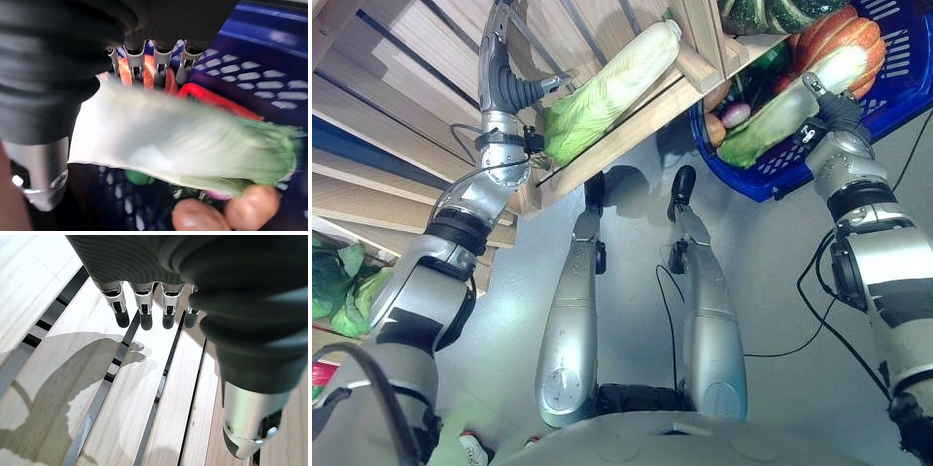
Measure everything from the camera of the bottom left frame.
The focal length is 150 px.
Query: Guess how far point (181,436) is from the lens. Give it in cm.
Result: 25.3 cm
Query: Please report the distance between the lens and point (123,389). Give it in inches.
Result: 8.2 in
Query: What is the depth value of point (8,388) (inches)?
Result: 5.4 in
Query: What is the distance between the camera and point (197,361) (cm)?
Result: 29.9 cm
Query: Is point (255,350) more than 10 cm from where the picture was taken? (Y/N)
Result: N
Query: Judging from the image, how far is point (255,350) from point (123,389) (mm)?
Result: 175 mm
